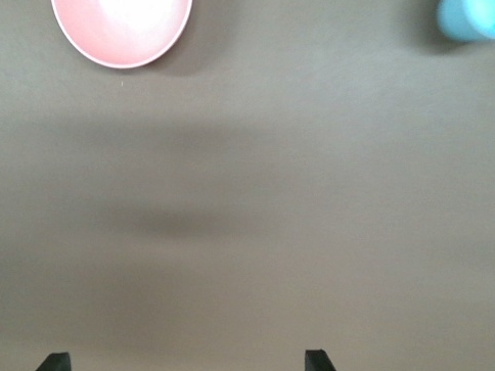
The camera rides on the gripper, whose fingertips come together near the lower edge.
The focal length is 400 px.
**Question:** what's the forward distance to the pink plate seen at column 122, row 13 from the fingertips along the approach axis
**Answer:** 0.280 m.

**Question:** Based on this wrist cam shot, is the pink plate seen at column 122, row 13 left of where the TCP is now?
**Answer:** Yes.

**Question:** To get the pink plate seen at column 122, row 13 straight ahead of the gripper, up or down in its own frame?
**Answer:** Up.

